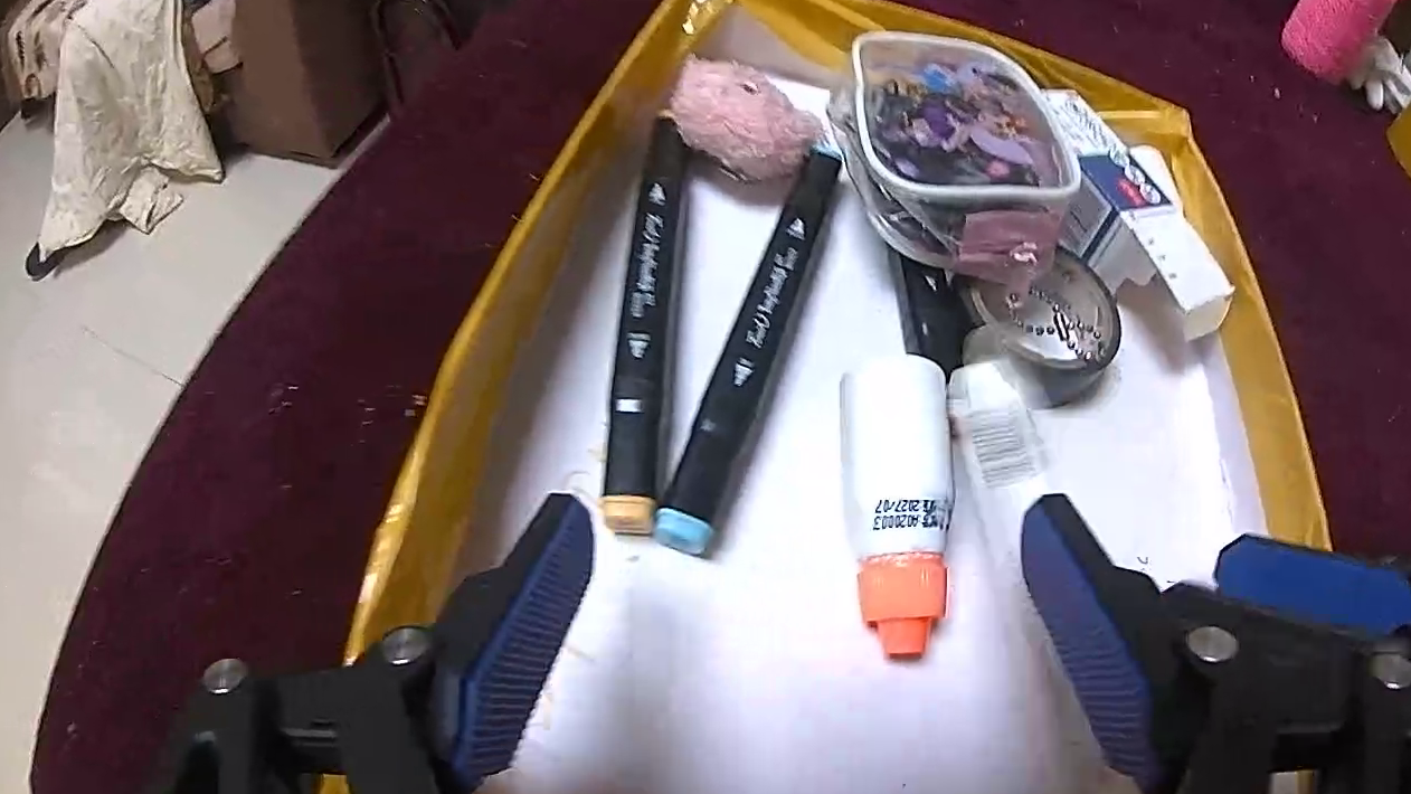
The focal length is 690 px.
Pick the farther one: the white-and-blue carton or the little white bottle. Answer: white-and-blue carton
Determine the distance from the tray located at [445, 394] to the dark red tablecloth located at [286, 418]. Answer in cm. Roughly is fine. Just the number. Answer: 7
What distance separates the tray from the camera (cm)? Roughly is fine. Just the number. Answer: 12
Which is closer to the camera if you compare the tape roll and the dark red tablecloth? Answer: dark red tablecloth
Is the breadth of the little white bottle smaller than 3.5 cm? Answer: Yes.
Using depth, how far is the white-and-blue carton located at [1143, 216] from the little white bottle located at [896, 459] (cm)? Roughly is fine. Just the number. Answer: 13
